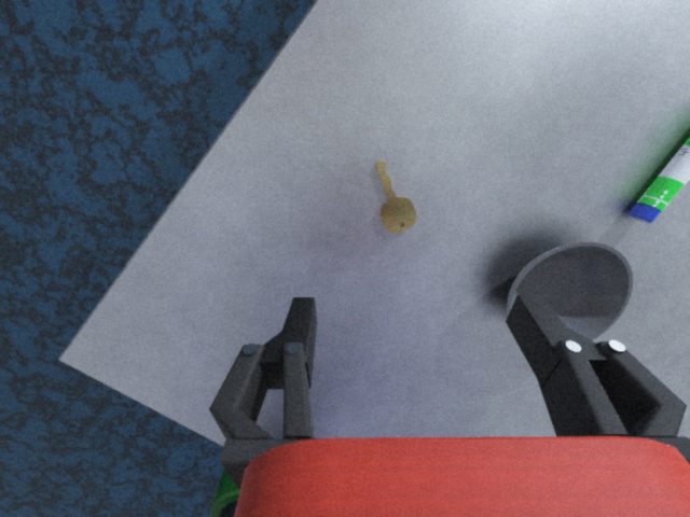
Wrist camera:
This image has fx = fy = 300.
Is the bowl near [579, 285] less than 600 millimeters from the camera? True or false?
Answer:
True
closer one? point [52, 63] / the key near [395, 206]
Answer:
The key near [395, 206]
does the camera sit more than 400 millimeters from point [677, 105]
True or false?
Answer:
False
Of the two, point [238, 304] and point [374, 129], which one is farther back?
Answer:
Point [238, 304]
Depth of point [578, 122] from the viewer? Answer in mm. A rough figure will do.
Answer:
Around 217 millimeters
